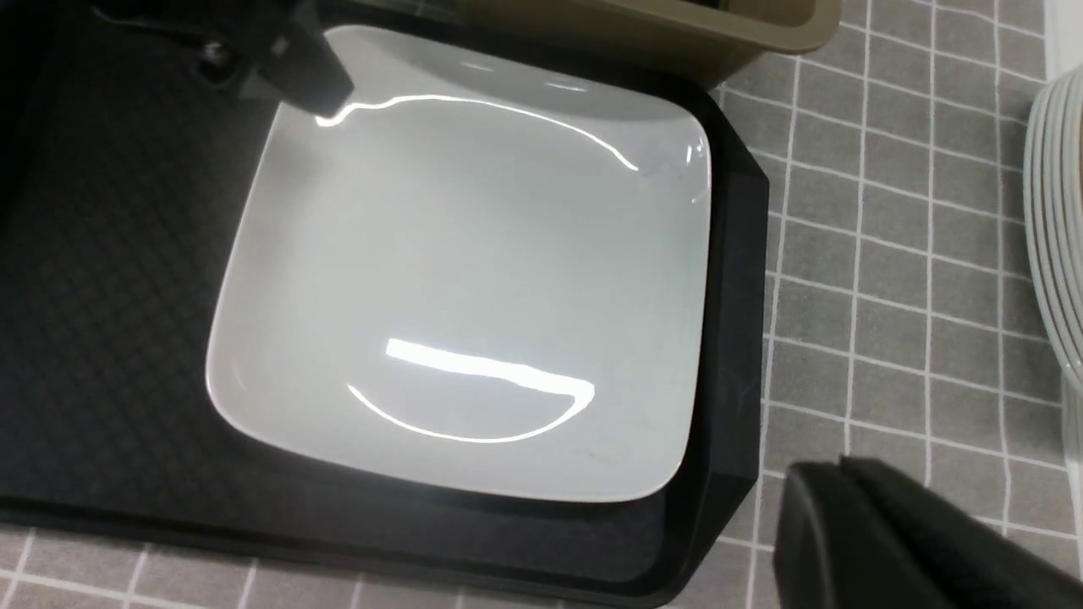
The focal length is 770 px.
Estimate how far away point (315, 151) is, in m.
0.408
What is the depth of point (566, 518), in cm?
38.0
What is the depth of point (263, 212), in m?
0.389
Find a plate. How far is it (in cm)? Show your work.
Location: (457, 331)
Edge pixels: (243, 217), (701, 331)
Apparent size = sqrt((701 - 243)**2 + (331 - 217)**2) = 472 px
Real size ~ 24.2 cm
Depth = focal length * real size / apparent size = 770 * 24.2 / 472 = 39.5 cm
